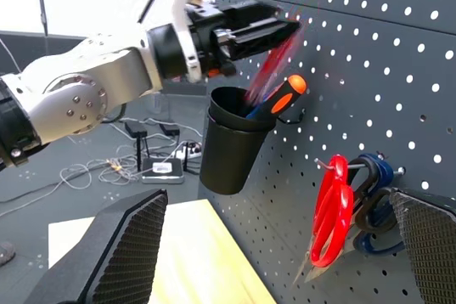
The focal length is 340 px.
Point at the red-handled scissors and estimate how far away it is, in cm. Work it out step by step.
Position in the image: (333, 211)
Endpoints: (322, 266), (344, 157)
Apparent size = sqrt((344 - 322)^2 + (266 - 157)^2) = 111 px
Physical size: about 7.9 cm
Depth = focal length * physical size / apparent size = 340 * 7.9 / 111 = 24.2 cm
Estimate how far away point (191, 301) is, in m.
0.463
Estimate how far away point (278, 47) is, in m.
0.321
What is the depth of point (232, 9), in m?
0.310
